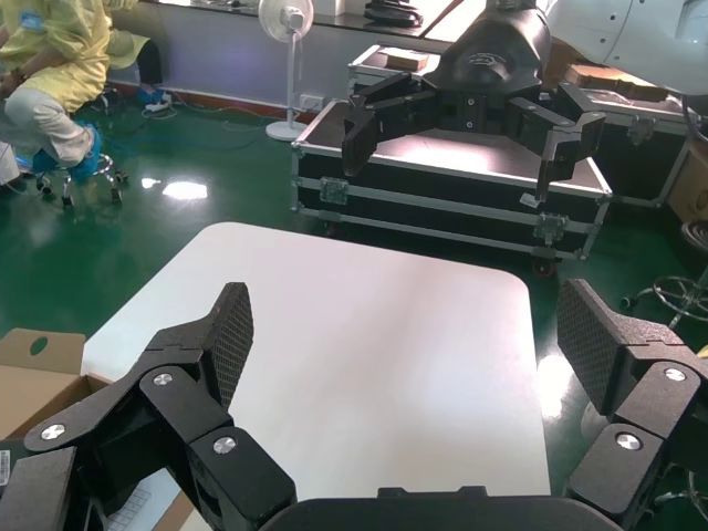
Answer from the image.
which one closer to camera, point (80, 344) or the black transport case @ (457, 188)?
Point (80, 344)
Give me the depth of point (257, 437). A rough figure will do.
516 millimetres
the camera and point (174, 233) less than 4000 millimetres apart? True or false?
True
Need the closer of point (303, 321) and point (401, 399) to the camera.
Point (401, 399)
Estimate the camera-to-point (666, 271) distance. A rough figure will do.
1968 millimetres
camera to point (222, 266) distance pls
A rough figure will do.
767 millimetres
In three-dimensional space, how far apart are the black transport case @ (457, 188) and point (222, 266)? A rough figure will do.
1187 millimetres
